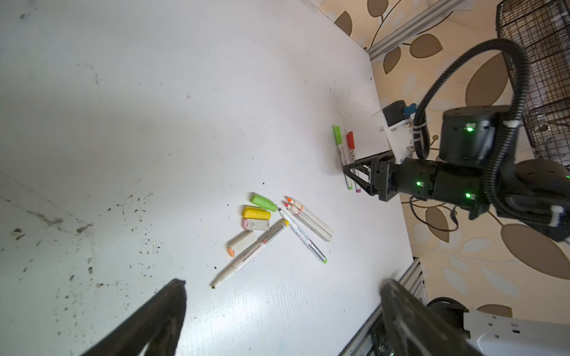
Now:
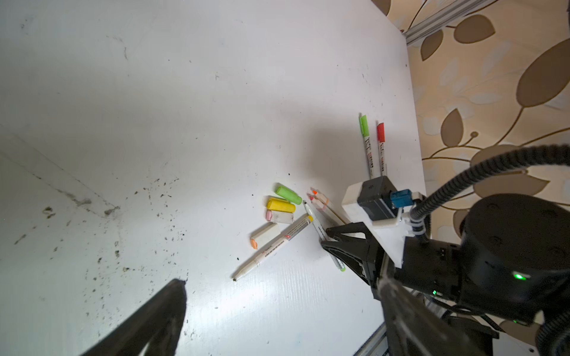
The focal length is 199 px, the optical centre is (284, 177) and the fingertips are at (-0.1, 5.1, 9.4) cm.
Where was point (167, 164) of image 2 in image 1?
[140, 180]
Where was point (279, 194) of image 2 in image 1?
[255, 203]
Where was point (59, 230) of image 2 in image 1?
[29, 251]
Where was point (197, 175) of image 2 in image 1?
[171, 189]
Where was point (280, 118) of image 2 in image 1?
[252, 131]
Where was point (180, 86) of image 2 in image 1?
[152, 106]
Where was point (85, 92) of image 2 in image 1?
[55, 116]
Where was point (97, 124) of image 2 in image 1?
[67, 145]
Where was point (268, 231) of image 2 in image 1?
[245, 238]
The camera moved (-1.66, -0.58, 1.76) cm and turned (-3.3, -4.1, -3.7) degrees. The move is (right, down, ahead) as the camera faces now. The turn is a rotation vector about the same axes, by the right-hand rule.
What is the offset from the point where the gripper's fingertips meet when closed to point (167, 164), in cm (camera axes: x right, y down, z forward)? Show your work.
Match in image 1: (140, 180)
Lens distortion: small
Without the rotation = (140, 180) rotated by (3.3, 4.1, 3.7) degrees = (161, 160)
Disparity in x = 161 − 167 = -6 px, too small to triangulate
Estimated depth ≈ 18.6 cm
Right of the camera = (x − centre x) × depth / focal length = (167 − 284) × 18.6 / 199 = -10.9 cm
Down from the camera = (y − centre y) × depth / focal length = (164 − 177) × 18.6 / 199 = -1.2 cm
From the fingertips = (right, down, depth) − fingertips = (-10.9, -1.2, 18.6) − (-0.1, 5.1, 9.4) = (-10.8, -6.3, 9.2) cm
Is that point where the fingertips would close? no
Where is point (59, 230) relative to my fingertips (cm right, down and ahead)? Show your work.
Match in image 1: (29, 251)
Lens distortion: small, but non-square pixels can throw off triangulation
Estimated depth ≈ 14.0 cm
Right of the camera ≈ -15.9 cm
Down from the camera ≈ 3.5 cm
From the fingertips = (right, down, depth) − fingertips = (-15.9, 3.5, 14.0) − (-0.1, 5.1, 9.4) = (-15.8, -1.6, 4.6) cm
Is that point where the fingertips would close? no
